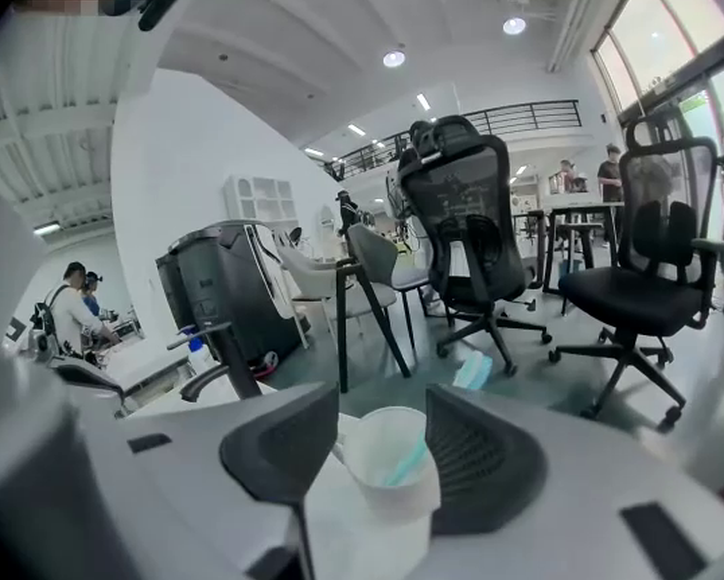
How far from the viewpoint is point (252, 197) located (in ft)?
7.869

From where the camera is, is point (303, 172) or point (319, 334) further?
point (303, 172)

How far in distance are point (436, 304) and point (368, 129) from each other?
6.276m

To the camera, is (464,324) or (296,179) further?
(296,179)

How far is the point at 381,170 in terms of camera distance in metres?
5.517

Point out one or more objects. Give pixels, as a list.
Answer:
- cup (388, 471)

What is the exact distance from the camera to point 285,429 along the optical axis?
0.221 feet

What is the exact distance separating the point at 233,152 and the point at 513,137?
229.85 inches

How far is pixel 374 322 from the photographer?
179.1 cm

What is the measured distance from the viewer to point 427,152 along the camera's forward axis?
2.195ft

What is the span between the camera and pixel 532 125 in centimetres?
315.1

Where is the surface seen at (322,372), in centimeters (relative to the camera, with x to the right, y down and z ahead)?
(-25.5, 51.8, 123.2)

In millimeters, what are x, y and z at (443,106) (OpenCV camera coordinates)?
(2167, -5136, 4218)

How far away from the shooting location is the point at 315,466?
0.081 meters

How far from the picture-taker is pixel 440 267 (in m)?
0.943

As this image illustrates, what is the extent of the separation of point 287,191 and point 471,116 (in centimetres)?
509.1

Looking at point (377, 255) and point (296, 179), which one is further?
point (296, 179)

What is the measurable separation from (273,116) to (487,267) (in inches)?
278.44
